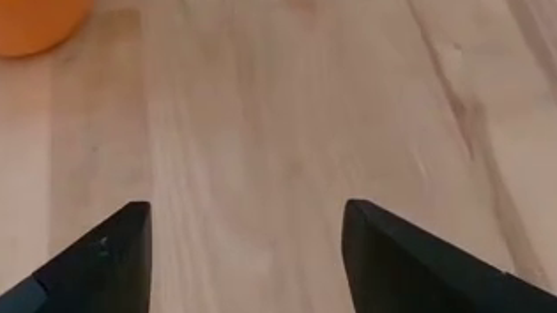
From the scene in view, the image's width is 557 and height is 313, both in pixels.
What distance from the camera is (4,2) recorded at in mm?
244

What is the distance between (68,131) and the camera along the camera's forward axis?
26.4cm

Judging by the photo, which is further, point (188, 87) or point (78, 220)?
point (188, 87)

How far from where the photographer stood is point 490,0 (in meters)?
0.306

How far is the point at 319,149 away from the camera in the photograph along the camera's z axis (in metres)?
0.262

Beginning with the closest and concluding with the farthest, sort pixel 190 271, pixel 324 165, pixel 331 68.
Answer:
1. pixel 190 271
2. pixel 324 165
3. pixel 331 68

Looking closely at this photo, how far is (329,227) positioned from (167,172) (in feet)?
0.245

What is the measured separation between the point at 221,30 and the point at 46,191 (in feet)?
0.393

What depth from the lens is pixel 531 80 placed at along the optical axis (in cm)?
28.2

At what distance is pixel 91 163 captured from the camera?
0.255m

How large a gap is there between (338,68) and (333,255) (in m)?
0.095

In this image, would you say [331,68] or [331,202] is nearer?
[331,202]

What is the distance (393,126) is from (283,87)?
0.176 feet

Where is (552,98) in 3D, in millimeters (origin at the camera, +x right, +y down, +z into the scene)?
(123, -27, 277)

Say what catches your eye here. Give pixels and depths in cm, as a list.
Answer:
- wooden table (335,78): 28.1 cm

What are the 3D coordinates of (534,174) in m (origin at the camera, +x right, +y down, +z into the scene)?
(0.107, 0.007, 0.258)

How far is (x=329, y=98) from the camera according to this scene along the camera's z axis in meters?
0.275

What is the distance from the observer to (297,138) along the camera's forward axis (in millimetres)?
264
